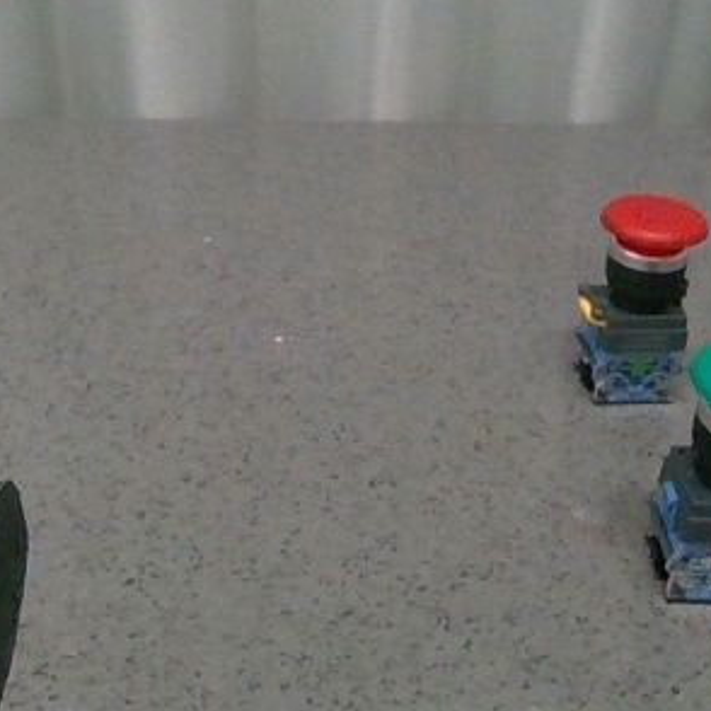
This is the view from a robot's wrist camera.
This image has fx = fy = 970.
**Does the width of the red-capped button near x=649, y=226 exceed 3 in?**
no

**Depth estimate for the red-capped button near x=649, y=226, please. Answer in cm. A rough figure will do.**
34 cm

